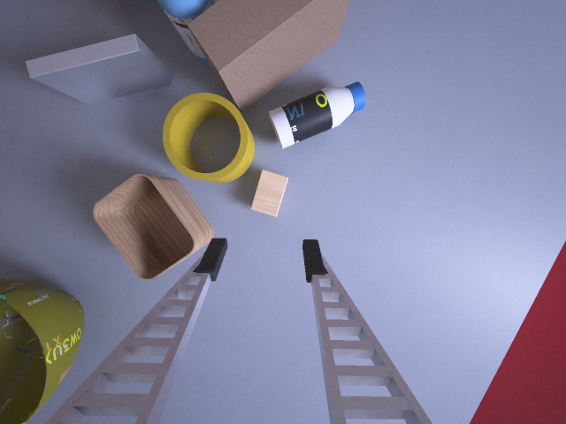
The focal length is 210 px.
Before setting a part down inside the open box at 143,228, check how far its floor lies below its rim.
approx. 5.8 centimeters
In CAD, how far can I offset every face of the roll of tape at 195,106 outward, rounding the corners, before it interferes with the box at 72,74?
approx. 5.1 centimeters
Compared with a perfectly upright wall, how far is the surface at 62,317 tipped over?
approx. 22 degrees
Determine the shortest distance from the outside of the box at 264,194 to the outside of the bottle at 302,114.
approx. 3.0 centimeters
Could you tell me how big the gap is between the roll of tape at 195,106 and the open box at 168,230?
approx. 2.4 centimeters
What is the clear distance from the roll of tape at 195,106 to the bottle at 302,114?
approx. 2.8 centimeters
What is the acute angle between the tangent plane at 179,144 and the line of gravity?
approx. 0 degrees
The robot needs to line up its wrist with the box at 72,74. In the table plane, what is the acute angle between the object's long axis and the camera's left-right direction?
approx. 12 degrees
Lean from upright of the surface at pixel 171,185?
approx. 0 degrees
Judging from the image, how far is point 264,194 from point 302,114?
approx. 9.9 centimeters
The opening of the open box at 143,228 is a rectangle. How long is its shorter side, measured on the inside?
approx. 7.3 centimeters
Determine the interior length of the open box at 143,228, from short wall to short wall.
approx. 9.8 centimeters
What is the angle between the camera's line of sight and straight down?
approx. 5 degrees
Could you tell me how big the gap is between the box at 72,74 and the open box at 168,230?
approx. 11.3 centimeters
